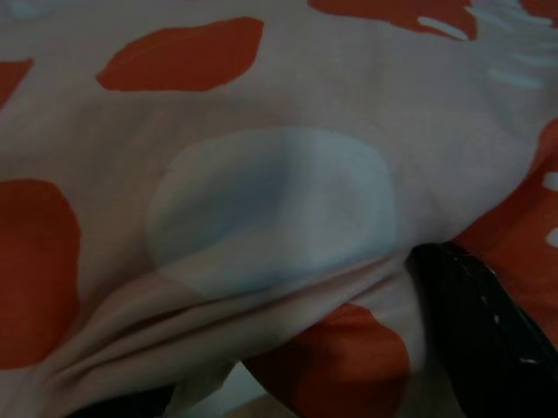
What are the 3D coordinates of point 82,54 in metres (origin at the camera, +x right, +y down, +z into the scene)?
(-0.054, -0.042, 0.095)

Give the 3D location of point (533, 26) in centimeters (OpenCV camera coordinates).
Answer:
(8.8, -6.4, 12.3)

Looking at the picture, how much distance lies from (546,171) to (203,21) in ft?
0.34

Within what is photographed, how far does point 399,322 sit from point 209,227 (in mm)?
49

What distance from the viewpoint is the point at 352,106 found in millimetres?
81

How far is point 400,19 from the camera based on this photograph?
10.3 centimetres

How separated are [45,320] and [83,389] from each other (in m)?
0.02

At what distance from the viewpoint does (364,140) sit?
0.08 metres

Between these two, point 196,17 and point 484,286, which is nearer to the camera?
point 484,286

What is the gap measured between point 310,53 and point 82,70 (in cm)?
5.9

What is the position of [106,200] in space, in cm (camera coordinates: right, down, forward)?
(-3.6, -0.2, 7.3)

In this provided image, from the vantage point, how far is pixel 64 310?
2.78 inches

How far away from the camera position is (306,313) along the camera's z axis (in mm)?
69

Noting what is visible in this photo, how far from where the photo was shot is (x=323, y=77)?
0.279ft

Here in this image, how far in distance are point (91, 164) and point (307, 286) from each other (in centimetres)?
5.3

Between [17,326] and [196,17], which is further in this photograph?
[196,17]

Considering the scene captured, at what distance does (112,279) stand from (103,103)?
4.2cm

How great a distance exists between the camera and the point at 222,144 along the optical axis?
0.07m

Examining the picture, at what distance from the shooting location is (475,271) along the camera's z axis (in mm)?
78

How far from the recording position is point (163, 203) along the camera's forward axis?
6.9 cm
